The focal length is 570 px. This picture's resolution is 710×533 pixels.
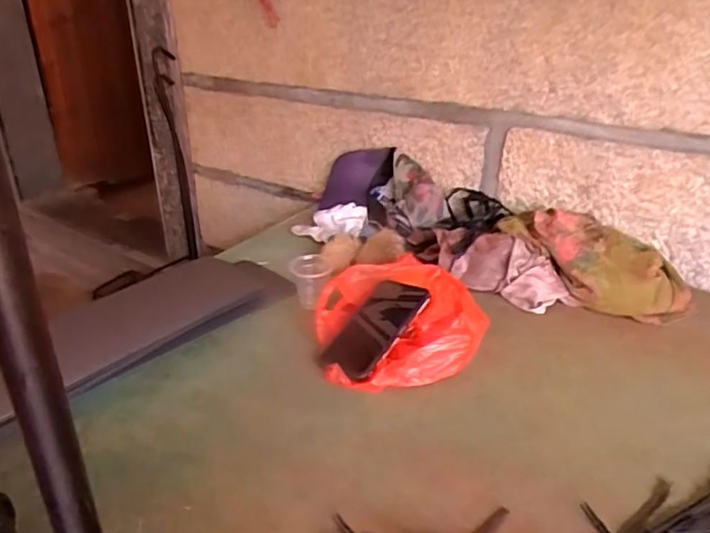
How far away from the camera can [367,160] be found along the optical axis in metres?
1.118

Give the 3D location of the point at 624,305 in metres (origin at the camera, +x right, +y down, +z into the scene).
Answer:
(0.371, 0.054, 0.802)

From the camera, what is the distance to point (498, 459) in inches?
23.09

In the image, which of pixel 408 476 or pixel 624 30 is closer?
pixel 408 476

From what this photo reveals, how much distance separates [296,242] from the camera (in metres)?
1.017

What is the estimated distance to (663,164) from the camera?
2.879 ft

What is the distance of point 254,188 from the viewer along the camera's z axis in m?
1.303

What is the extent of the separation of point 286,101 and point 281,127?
60mm

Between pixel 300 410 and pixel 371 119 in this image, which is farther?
pixel 371 119

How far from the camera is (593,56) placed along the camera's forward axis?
897 mm

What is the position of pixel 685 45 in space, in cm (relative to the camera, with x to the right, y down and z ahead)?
(46.5, -31.1, 82.2)

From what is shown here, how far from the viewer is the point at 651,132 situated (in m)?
0.877

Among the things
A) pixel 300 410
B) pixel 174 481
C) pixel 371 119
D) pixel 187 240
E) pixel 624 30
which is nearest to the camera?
pixel 174 481

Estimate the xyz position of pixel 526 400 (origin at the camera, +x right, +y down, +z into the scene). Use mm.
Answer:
(195, 153, 657)

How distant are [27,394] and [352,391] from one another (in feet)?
1.895

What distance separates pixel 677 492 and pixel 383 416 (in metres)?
0.292

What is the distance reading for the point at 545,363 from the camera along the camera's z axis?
0.720 m

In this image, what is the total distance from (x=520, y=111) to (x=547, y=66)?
8.0 cm

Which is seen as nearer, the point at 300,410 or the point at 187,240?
the point at 300,410

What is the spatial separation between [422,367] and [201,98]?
2.831 ft

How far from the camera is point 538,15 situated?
929mm

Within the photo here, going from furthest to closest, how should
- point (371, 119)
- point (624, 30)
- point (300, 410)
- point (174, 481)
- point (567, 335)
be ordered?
point (371, 119), point (624, 30), point (567, 335), point (300, 410), point (174, 481)

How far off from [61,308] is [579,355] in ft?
5.305
